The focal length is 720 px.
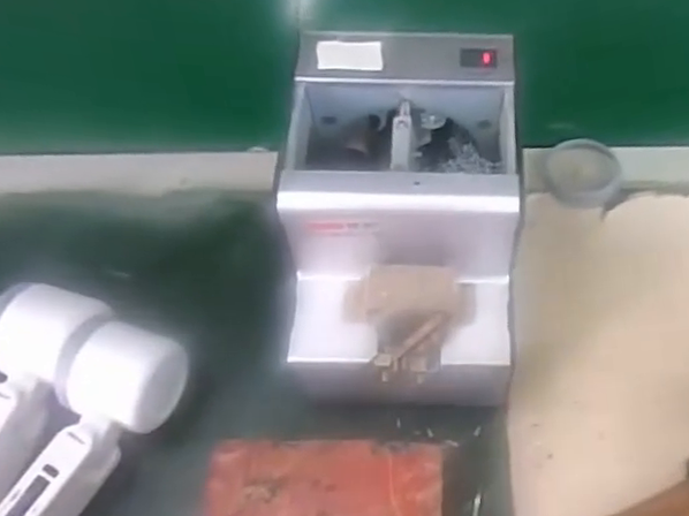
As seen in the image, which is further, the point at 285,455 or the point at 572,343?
the point at 572,343

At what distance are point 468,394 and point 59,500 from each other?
22.7 centimetres

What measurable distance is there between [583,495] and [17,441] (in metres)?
0.328

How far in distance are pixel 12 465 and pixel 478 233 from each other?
0.294m

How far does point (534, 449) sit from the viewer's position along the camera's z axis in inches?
16.74

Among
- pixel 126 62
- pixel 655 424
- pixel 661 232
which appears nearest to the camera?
pixel 655 424

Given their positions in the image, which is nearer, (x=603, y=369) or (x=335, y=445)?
(x=335, y=445)

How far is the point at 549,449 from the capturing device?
16.72 inches

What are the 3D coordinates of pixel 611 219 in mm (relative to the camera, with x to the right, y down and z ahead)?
(191, -28, 494)

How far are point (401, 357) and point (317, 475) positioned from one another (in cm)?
7.8

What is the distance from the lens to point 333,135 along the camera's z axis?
43.7 cm

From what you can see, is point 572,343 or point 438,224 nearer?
point 438,224

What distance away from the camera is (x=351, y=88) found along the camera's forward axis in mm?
406

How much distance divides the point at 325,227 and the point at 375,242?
2.8cm

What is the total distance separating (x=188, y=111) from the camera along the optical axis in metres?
1.608

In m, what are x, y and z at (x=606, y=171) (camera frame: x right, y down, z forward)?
(0.193, -0.064, 0.509)

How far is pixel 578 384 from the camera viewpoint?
1.456 ft

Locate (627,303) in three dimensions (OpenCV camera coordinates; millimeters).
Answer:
(192, 31, 466)

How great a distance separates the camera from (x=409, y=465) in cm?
39.0

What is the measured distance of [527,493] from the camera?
0.412 metres

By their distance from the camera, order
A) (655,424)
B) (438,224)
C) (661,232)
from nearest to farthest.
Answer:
(438,224) → (655,424) → (661,232)

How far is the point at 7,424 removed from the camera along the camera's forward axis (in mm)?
428

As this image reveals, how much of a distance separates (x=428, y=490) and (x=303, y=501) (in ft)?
0.218
